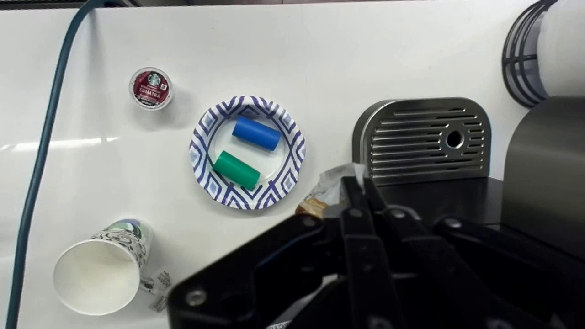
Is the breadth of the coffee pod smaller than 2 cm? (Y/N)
N
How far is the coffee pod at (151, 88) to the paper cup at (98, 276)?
24.0 cm
